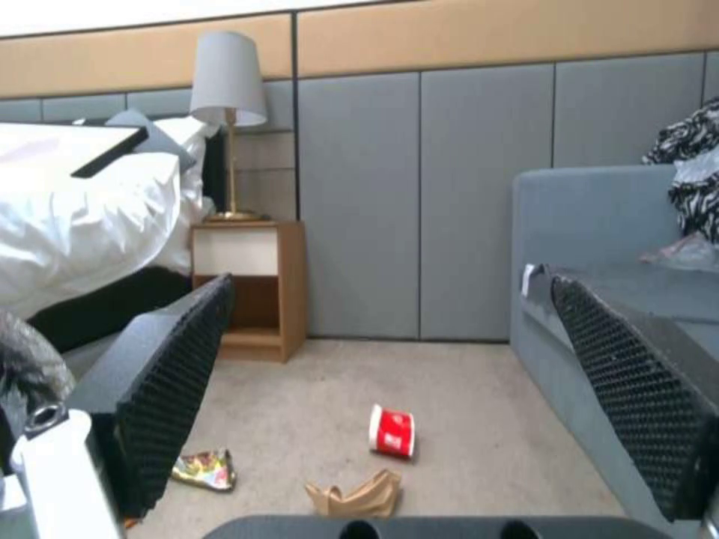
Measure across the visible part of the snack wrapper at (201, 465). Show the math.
True span ≈ 8.0 cm
Endpoints: (200, 452), (205, 488)
Span in pixels = sqrt((205 - 200)^2 + (488 - 452)^2) = 36 px
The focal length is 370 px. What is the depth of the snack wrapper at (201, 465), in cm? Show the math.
Distance = focal length * true span / span in pixels = 370 * 8.0 / 36 = 82.2 cm
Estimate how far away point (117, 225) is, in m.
1.072
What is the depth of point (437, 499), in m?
0.727
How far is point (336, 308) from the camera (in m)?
1.734
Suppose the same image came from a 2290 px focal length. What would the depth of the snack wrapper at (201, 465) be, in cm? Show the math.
Distance = focal length * true span / span in pixels = 2290 * 8.0 / 36 = 508.9 cm
